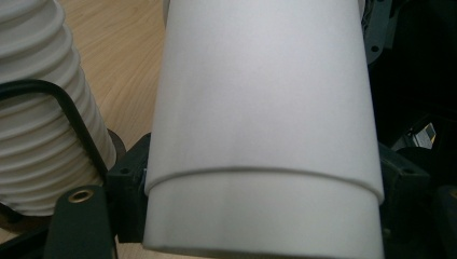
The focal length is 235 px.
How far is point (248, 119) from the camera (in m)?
0.054
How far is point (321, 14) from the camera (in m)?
0.063
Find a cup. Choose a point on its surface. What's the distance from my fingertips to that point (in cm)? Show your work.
Where the fingertips would meet: pixel (248, 145), depth ≈ 11.4 cm
Cup: pixel (264, 108), depth ≈ 5.4 cm
Ahead = object depth - fingertip depth = 5.4 - 11.4 = -6.0 cm
Right of the fingertips ≈ -0.1 cm
Down from the fingertips ≈ -1.2 cm
Straight-line distance = √(ahead² + right² + down²) = √((-6.0)² + (-0.1)² + (-1.2)²) = 6.1 cm
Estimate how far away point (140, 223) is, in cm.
7.2
